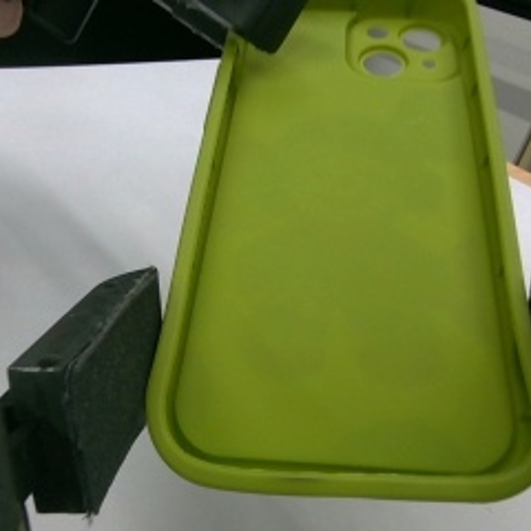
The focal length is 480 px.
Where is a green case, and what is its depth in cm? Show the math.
Location: (346, 381)
Edges: (180, 250), (516, 250)
Size in the image = 516 − 180 = 336 px
True size ≈ 6.7 cm
Depth = focal length × true size / size in the image = 480 × 6.7 / 336 = 9.6 cm
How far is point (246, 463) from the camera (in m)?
0.08
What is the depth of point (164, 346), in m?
0.09
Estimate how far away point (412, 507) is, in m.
0.17
